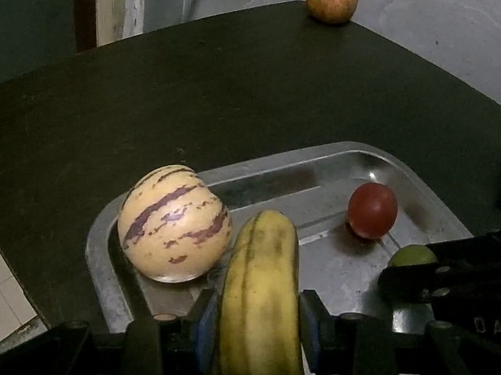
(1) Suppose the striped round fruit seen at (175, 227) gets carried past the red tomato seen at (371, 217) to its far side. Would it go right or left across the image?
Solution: Right
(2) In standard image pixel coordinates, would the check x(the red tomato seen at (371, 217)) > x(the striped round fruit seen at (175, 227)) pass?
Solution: Yes
